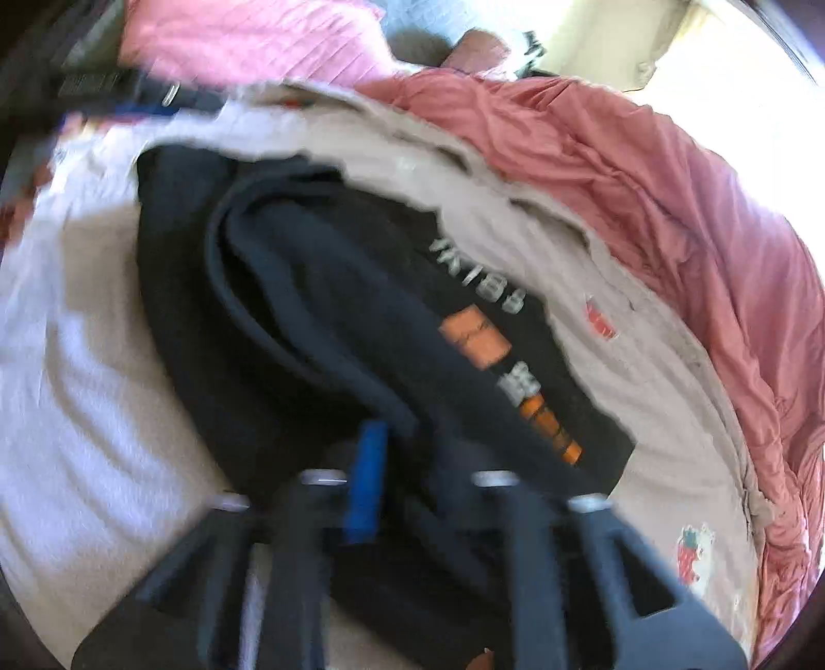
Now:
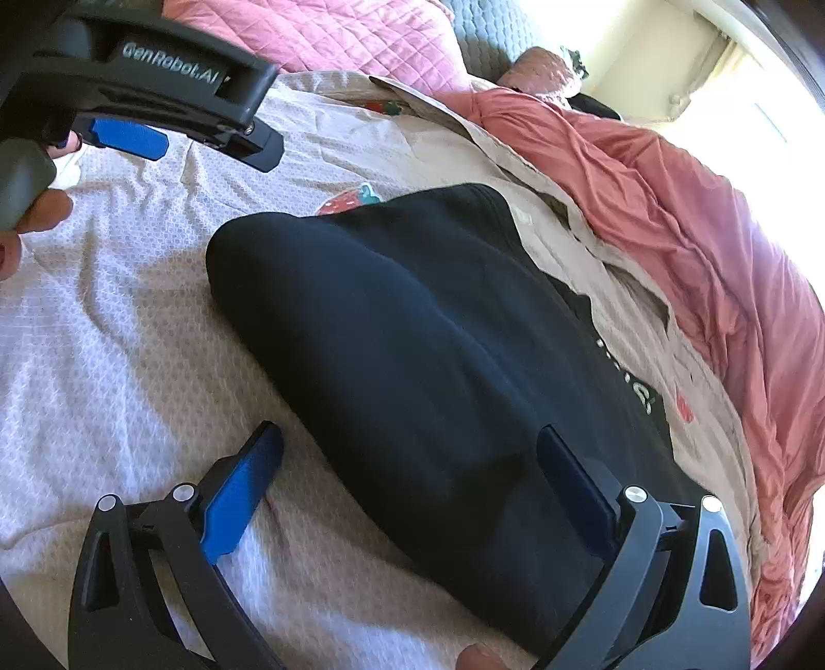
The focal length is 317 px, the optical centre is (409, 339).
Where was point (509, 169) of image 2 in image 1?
[404, 132]
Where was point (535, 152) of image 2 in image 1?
[444, 116]
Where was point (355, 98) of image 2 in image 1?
[273, 101]
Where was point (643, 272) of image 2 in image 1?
[555, 202]
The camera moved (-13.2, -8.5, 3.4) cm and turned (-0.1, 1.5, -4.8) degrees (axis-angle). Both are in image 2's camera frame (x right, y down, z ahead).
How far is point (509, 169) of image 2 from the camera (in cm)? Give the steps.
Match in image 1: (404, 132)
Lens distortion: too large to triangulate
Depth by eye ≈ 39.2 cm
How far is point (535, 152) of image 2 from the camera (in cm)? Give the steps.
Match in image 1: (444, 116)
Lens distortion: too large to triangulate
Depth by eye ≈ 44.5 cm
